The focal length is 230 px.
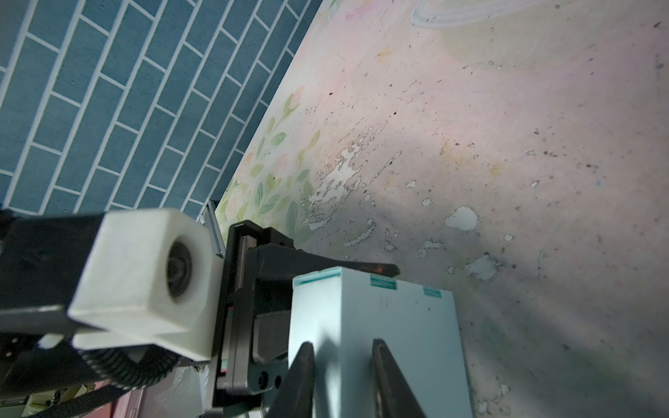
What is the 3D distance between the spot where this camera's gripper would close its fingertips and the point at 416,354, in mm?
48

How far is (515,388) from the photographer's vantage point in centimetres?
13.0

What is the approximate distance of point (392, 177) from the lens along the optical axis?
22.9 cm

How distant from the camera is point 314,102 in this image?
37.9 centimetres

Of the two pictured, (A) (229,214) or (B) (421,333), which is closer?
(B) (421,333)

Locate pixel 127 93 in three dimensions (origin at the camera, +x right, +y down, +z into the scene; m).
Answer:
(-0.396, -0.219, 0.438)

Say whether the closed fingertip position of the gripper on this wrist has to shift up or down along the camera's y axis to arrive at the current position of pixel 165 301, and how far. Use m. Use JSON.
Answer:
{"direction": "up", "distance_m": 0.028}

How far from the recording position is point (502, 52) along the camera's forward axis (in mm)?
192

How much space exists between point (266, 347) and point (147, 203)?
1.911 ft

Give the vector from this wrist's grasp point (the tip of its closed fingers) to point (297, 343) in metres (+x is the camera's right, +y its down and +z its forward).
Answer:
(-0.017, 0.000, 0.008)

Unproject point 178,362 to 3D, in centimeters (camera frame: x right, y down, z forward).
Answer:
(-9.3, 7.8, 13.6)

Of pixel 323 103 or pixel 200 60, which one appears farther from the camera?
pixel 200 60

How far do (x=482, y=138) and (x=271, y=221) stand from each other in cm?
28.8

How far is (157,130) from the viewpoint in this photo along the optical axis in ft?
1.592

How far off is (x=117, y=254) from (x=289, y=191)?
0.290m

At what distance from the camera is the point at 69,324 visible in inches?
2.54

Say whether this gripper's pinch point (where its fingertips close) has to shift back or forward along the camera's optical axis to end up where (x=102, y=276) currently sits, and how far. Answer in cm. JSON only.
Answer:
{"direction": "back", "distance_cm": 3.1}

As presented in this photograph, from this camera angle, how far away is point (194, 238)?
3.36 inches

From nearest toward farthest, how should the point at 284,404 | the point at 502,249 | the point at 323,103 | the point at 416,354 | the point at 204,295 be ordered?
the point at 284,404
the point at 204,295
the point at 416,354
the point at 502,249
the point at 323,103

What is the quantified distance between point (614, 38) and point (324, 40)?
1.296ft

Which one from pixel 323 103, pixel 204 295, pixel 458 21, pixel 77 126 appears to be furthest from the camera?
pixel 77 126

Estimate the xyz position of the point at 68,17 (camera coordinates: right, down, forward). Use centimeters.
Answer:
(-42.3, -29.3, 36.9)

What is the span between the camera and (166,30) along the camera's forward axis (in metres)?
0.431

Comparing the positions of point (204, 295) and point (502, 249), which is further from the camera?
point (502, 249)

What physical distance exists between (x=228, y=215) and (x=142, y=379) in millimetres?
407

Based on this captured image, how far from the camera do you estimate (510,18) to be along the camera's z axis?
0.645 ft

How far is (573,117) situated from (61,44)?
66.3 centimetres
